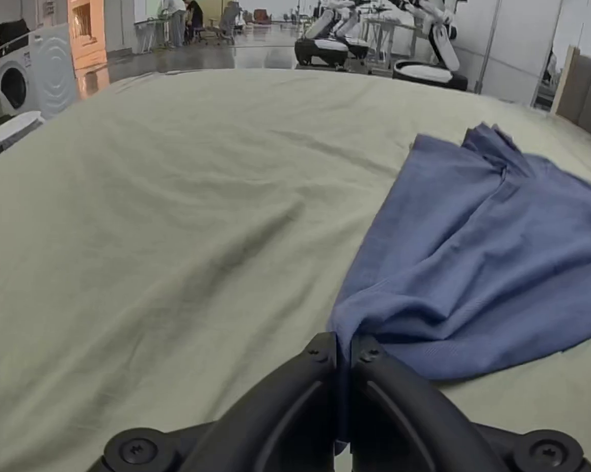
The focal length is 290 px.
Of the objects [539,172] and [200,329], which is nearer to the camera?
[200,329]

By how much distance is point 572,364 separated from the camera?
0.14 metres

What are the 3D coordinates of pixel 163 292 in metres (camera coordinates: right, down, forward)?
(-0.102, 0.044, 0.210)

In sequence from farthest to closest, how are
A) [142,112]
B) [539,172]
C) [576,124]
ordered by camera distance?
[576,124] → [142,112] → [539,172]

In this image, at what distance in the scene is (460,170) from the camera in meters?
0.34

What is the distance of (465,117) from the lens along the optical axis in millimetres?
601

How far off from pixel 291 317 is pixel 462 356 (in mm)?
116

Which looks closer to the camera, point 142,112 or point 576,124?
point 142,112

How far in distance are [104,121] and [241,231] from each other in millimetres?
516

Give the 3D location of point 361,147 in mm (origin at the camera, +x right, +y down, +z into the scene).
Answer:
(96, -132, 408)

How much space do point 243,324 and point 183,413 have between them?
2.86 inches

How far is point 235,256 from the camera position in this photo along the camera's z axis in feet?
0.79

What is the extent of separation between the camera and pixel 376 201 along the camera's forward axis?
0.983 ft

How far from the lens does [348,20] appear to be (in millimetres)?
3996

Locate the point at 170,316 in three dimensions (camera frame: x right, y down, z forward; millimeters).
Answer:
(-91, 58, 194)

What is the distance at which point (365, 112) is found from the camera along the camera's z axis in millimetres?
552

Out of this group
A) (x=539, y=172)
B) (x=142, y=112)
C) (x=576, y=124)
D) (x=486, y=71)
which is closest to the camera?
(x=539, y=172)

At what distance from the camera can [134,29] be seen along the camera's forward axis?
483.9cm

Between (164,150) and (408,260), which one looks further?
(164,150)

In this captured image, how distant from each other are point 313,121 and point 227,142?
164 mm

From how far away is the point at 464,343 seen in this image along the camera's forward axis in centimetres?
15.4

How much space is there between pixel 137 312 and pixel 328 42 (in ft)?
13.22

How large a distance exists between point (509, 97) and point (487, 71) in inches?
21.80
